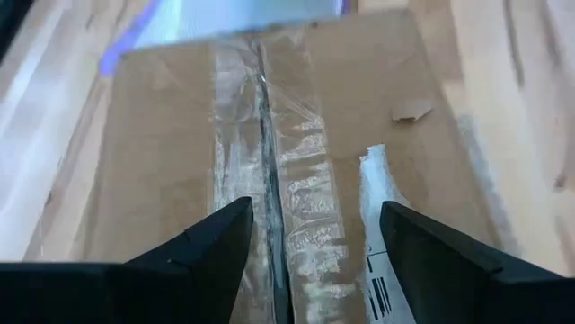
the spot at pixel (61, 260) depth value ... 0.253 m
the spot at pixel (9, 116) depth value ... 0.326 m
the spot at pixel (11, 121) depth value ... 0.323 m
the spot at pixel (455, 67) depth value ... 0.273 m
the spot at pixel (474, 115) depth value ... 0.252 m
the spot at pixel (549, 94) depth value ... 0.250 m
